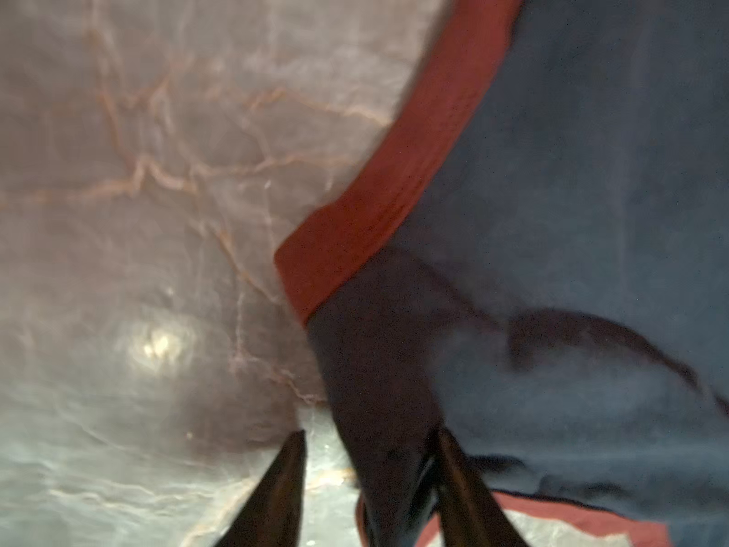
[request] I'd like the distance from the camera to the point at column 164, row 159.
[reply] 7.8 cm
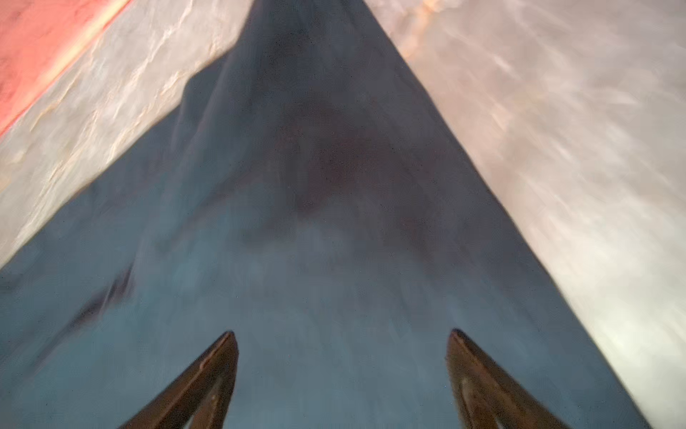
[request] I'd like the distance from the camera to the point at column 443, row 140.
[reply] 12.7 cm
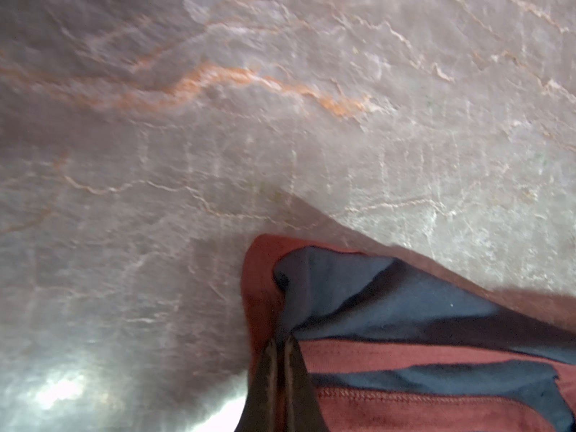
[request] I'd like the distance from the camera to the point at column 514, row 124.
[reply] 14.9 cm
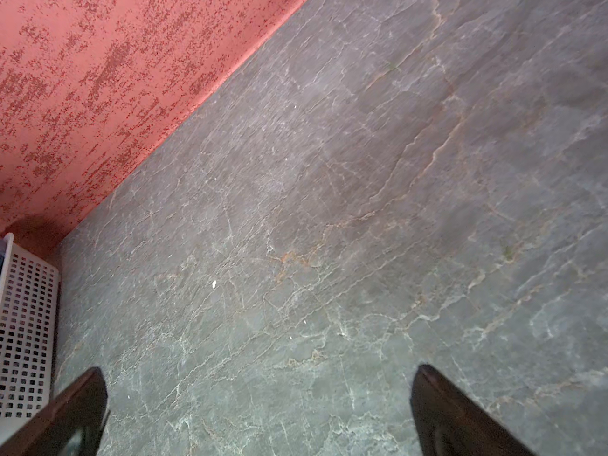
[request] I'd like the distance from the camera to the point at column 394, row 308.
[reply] 24.2 cm
